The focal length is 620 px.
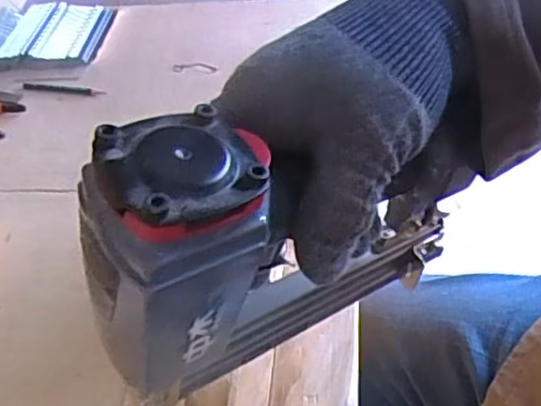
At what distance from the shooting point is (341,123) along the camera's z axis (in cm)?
24.5

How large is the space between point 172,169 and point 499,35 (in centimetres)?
15.1

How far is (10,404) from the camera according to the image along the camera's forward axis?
521 mm

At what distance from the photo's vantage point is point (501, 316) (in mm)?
549

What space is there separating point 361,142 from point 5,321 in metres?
0.426

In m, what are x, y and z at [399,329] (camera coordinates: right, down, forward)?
(0.127, 0.121, 0.609)

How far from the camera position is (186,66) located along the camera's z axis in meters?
0.758

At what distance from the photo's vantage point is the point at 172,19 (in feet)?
2.620

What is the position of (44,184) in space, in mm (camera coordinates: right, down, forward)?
(-221, -22, 669)

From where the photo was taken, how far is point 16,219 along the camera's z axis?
64.4cm

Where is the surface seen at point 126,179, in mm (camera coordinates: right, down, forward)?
(-45, -8, 209)

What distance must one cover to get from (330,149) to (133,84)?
545 millimetres

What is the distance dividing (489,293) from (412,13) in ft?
1.320

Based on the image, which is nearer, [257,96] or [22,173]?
[257,96]

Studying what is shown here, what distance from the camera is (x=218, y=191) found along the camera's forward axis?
0.215m

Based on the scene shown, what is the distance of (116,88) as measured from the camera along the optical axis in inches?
29.44

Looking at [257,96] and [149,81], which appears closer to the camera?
[257,96]

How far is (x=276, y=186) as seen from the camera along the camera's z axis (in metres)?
0.265

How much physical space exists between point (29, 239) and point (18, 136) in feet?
0.481

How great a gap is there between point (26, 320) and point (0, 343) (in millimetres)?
24
